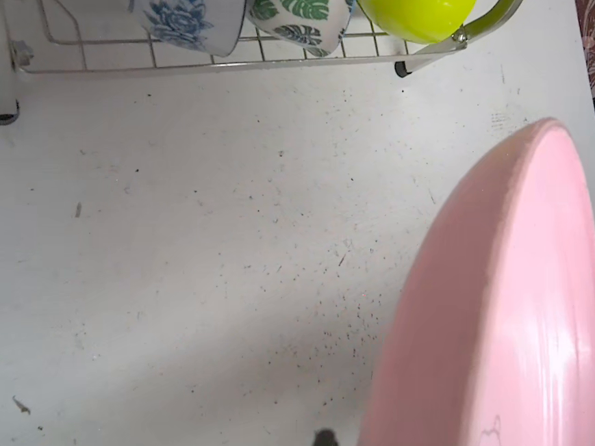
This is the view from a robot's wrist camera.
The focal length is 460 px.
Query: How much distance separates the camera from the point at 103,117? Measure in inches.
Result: 11.7 inches
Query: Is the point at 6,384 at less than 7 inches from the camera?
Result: no
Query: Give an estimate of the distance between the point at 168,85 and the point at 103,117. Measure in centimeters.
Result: 4.5 centimeters
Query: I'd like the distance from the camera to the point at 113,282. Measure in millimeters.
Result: 299 millimeters
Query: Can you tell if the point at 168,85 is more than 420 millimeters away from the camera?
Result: no
